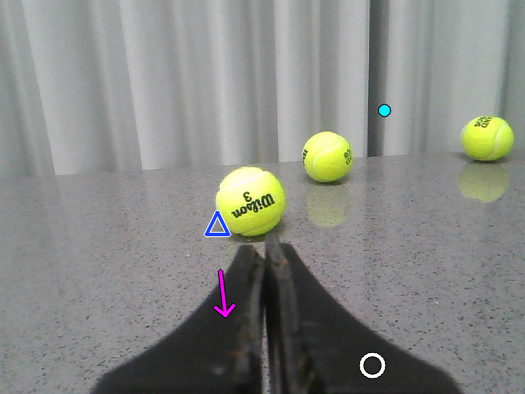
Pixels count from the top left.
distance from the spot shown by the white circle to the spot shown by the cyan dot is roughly 0.65 m
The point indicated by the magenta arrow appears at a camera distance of 0.08 m.
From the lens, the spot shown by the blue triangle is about 0.44 m away.
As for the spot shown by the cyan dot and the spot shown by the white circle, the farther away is the spot shown by the cyan dot.
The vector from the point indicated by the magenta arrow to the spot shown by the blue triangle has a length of 0.36 m.
